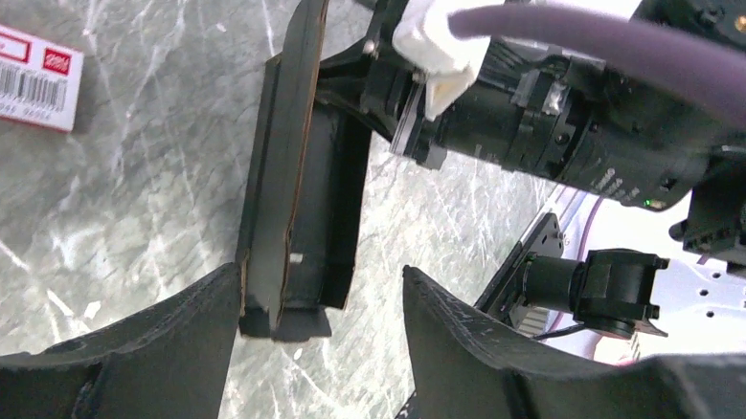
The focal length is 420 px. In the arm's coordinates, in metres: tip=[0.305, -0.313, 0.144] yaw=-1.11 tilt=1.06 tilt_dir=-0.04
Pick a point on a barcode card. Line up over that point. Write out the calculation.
Barcode card: pixel (6, 74)
Going straight down, the gripper lands at: (189, 250)
Error right in the picture ≈ -0.087 m
Error up in the picture ≈ 0.080 m
Picture right, in the arm's axes = (cos(yaw), sin(yaw)) = (cos(-1.11), sin(-1.11)) = (0.445, -0.896)
Picture up, in the arm's axes = (-sin(yaw), cos(yaw)) = (0.896, 0.445)
Move = error right × picture right + error up × picture up = -0.087 × (0.445, -0.896) + 0.080 × (0.896, 0.445) = (0.033, 0.114) m
Goal = tip + move = (0.305, -0.313) + (0.033, 0.114) = (0.338, -0.199) m
Length of the move = √(0.033² + 0.114²) = 0.119 m
Lined up before the move (within 0.02 m)? 0.119 ≥ 0.02, so no
